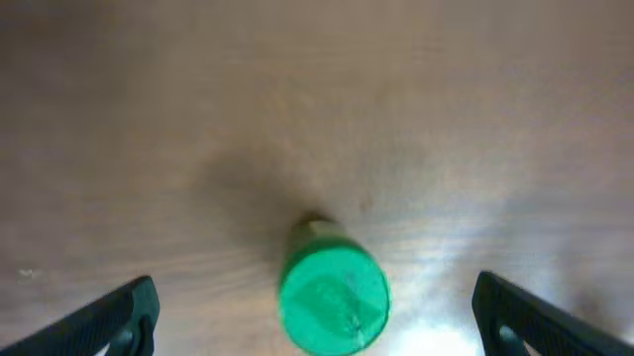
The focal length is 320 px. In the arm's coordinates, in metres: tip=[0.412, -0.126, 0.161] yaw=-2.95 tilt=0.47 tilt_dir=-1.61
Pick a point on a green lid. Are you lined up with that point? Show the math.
Green lid: pixel (333, 301)
Going straight down, the gripper lands at: (292, 218)
Error right in the image ≈ 0.021 m
Error up in the image ≈ -0.038 m
Image right, in the arm's axes = (cos(yaw), sin(yaw)) = (cos(-2.95), sin(-2.95)) = (-0.982, -0.190)
Image up, in the arm's axes = (-sin(yaw), cos(yaw)) = (0.190, -0.982)
Move = error right · image right + error up · image up = 0.021 · (-0.982, -0.190) + (-0.038) · (0.190, -0.982) = (-0.028, 0.033) m
New position = tip + move = (0.412, -0.126) + (-0.028, 0.033) = (0.384, -0.093) m
Distance to move = √((-0.028)² + 0.033²) = 0.043 m
Lined up (within 0.02 m)? 0.043 ≥ 0.02, so no
